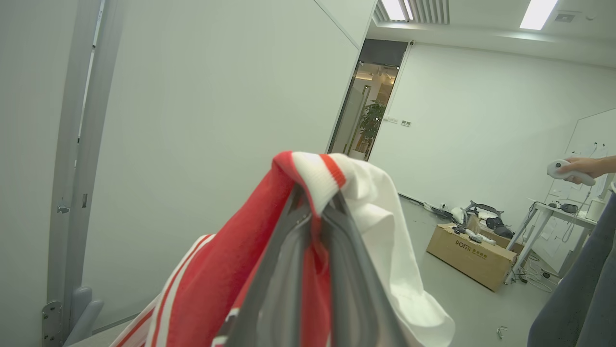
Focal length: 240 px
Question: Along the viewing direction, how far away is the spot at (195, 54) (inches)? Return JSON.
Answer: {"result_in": 24.2}

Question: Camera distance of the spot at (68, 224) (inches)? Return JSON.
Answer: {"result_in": 19.8}

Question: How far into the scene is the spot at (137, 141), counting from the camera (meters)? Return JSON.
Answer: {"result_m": 0.573}

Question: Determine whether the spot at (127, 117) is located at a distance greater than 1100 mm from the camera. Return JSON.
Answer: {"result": false}

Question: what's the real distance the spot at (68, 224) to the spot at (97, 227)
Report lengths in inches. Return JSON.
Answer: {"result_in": 2.5}

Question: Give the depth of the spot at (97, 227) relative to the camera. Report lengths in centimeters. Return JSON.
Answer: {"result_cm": 55.9}

